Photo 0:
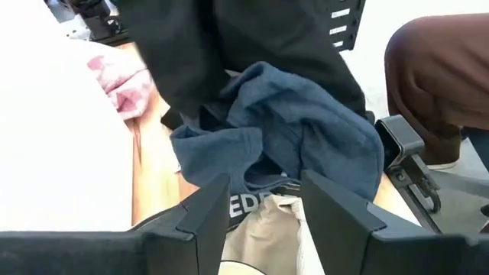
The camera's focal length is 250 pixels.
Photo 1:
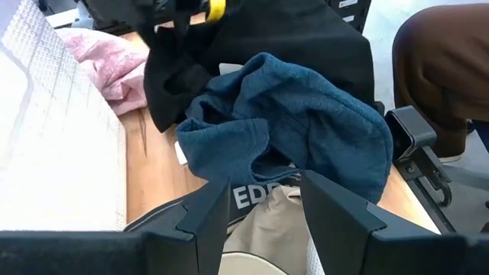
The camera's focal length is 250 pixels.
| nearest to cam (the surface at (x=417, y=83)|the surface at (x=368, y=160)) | the surface at (x=368, y=160) |
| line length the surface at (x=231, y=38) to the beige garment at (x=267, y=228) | 201 millimeters |
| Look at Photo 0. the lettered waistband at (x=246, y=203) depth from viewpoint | 235 millimeters |
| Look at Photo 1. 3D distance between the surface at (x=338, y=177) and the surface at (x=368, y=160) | 31 millimeters |
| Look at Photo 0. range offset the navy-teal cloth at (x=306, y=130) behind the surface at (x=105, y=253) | 190 millimeters |
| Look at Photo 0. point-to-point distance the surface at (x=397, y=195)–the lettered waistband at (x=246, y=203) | 174 millimeters |
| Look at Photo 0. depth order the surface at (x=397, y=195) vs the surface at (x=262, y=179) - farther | the surface at (x=397, y=195) |
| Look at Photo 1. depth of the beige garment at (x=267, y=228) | 210 millimeters |
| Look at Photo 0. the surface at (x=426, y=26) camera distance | 516 millimeters |
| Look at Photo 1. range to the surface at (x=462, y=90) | 510 millimeters |
